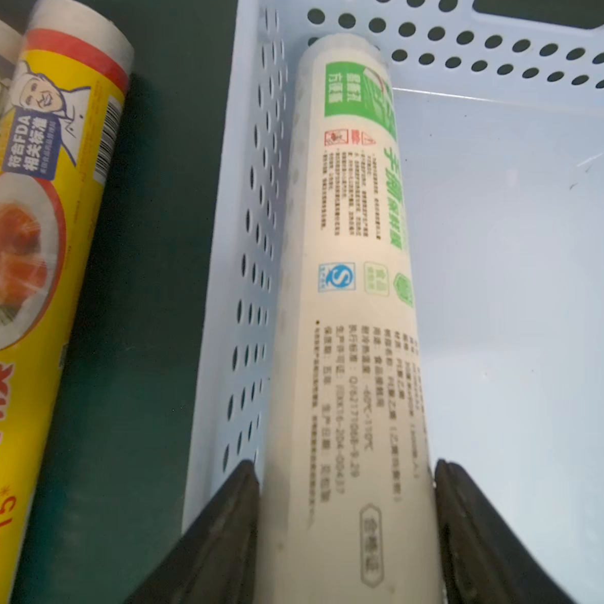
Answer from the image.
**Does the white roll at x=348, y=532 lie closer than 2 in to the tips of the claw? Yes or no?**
yes

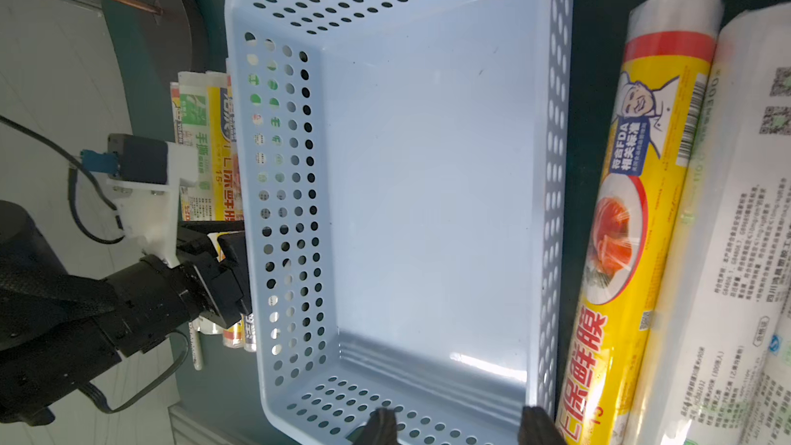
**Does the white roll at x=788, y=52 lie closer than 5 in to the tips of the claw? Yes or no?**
no

